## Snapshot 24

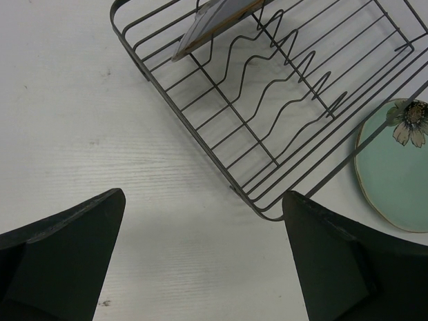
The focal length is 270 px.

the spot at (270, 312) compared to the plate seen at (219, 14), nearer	the plate seen at (219, 14)
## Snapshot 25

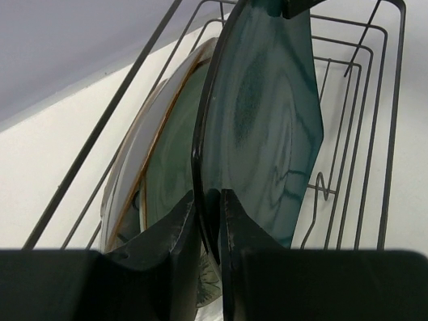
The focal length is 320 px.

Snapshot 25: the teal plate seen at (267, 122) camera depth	8 in
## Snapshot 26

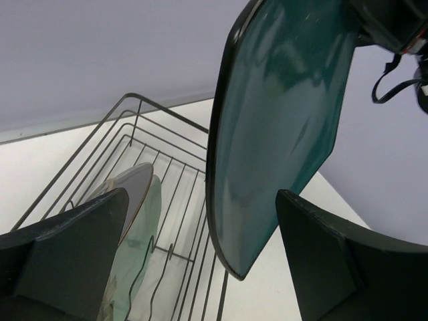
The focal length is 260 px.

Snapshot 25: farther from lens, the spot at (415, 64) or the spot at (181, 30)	the spot at (181, 30)
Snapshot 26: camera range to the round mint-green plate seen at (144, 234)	14 in
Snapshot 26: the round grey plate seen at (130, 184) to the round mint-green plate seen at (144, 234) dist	4 in
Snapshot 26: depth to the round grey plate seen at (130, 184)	11 in
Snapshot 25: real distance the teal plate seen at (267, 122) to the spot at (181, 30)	14 in
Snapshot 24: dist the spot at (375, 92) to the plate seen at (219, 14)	12 in
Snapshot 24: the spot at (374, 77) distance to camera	16 in
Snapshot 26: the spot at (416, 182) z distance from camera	27 in
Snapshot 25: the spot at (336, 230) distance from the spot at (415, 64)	11 in
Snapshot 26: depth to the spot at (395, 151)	27 in
